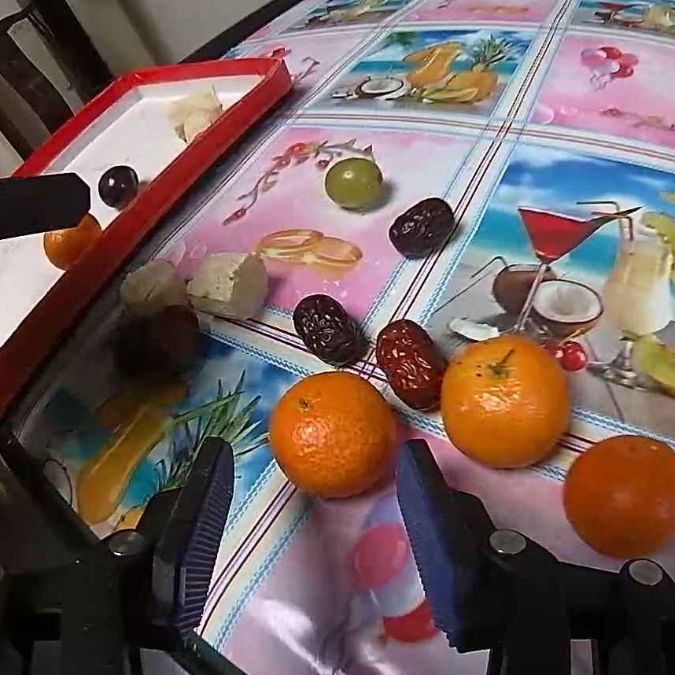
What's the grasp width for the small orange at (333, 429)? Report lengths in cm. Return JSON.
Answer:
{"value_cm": 3.5}
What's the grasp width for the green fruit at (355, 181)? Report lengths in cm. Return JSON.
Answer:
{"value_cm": 2.6}
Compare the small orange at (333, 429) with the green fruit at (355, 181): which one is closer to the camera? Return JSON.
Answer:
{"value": "small orange"}
